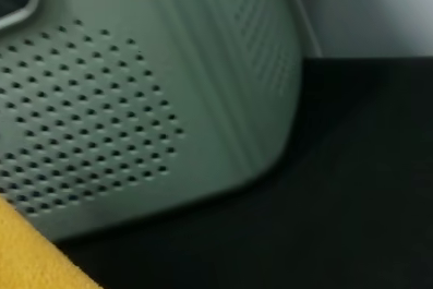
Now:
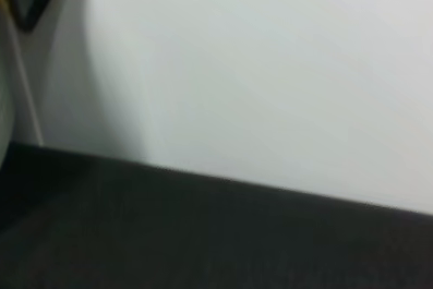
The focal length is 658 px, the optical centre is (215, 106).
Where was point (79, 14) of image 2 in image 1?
out of view
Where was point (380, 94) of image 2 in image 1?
out of view
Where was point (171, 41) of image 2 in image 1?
out of view
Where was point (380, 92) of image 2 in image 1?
out of view
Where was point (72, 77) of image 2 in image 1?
out of view
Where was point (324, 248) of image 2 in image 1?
out of view
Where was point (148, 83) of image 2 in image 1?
out of view
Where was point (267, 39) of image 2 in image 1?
out of view
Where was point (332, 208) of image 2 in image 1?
out of view
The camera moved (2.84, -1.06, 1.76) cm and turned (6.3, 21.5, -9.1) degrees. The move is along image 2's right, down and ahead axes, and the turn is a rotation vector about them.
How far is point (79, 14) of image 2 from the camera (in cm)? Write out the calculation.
Same point in image 1: out of view, so can't triangulate
Estimated depth ≈ 50.2 cm
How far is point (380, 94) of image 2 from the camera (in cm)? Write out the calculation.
Same point in image 1: out of view, so can't triangulate
Estimated depth ≈ 43.0 cm
